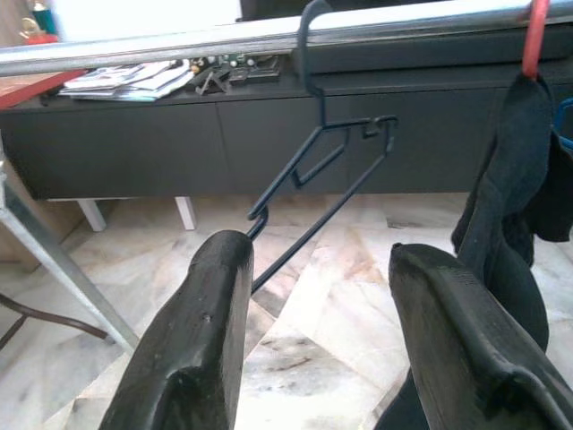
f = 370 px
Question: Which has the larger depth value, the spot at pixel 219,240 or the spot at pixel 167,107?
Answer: The spot at pixel 167,107

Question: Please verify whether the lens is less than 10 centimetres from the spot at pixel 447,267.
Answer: Yes

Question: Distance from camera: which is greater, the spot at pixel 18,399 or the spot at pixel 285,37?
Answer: The spot at pixel 18,399

